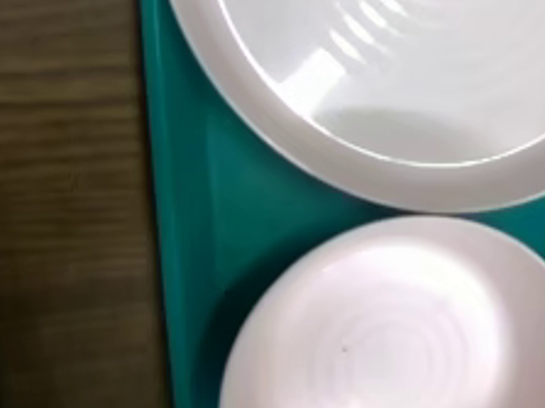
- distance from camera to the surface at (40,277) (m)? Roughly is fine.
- 0.27m from the camera.
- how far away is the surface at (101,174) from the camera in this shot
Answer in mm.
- 273mm or so.
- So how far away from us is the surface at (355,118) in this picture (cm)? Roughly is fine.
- Somewhere near 27cm.
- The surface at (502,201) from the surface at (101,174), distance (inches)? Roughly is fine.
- Around 5in.
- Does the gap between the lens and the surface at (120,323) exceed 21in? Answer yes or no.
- No.
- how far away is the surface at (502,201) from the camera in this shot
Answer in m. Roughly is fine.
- About 0.26m.
